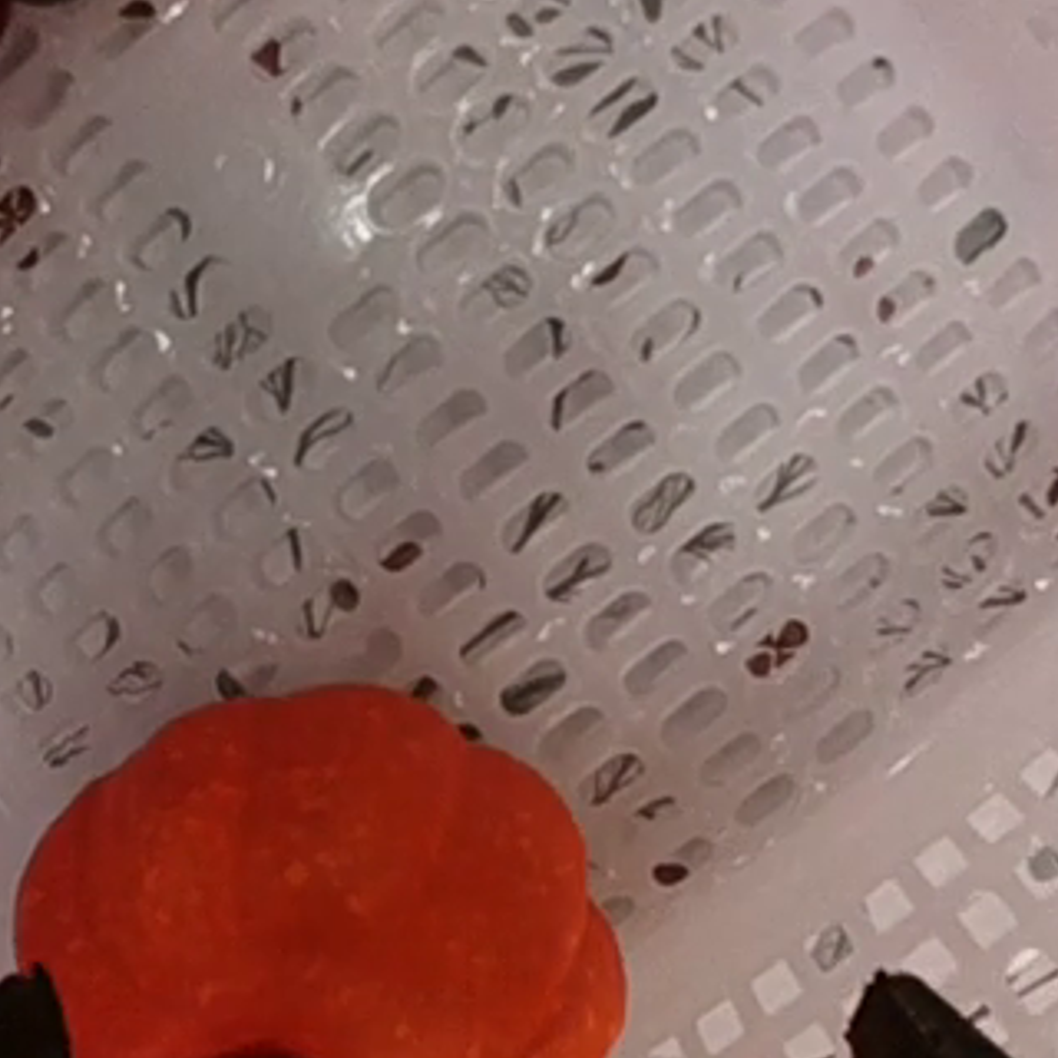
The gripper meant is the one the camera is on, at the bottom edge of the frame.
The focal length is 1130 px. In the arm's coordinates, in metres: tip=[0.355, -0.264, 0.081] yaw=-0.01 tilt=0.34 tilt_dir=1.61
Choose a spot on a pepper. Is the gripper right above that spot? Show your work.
Pepper: pixel (322, 940)
Spot straight below the gripper: (463, 921)
Error right in the picture ≈ -0.015 m
Error up in the picture ≈ 0.000 m
Picture right, in the arm's axes = (cos(yaw), sin(yaw)) = (cos(-0.01), sin(-0.01)) = (1.000, -0.010)
Picture up, in the arm's axes = (-sin(yaw), cos(yaw)) = (0.010, 1.000)
Move = error right * picture right + error up * picture up = -0.015 * (1.000, -0.010) + 0.000 * (0.010, 1.000) = (-0.015, 0.000) m
Target = tip + move = (0.355, -0.264) + (-0.015, 0.000) = (0.340, -0.264) m
Length of the move = sqrt((-0.015)^2 + 0.000^2) = 0.015 m
Lined up (within 0.02 m)? 0.015 < 0.02, so yes
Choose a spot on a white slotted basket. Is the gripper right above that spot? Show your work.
White slotted basket: pixel (765, 246)
Spot straight below the gripper: (463, 921)
Error right in the picture ≈ 0.044 m
Error up in the picture ≈ 0.077 m
Picture right, in the arm's axes = (cos(yaw), sin(yaw)) = (cos(-0.01), sin(-0.01)) = (1.000, -0.010)
Picture up, in the arm's axes = (-sin(yaw), cos(yaw)) = (0.010, 1.000)
Move = error right * picture right + error up * picture up = 0.044 * (1.000, -0.010) + 0.077 * (0.010, 1.000) = (0.045, 0.077) m
Target = tip + move = (0.355, -0.264) + (0.045, 0.077) = (0.400, -0.187) m
Length of the move = sqrt(0.045^2 + 0.077^2) = 0.089 m
Lined up (within 0.02 m)? 0.089 >= 0.02, so no
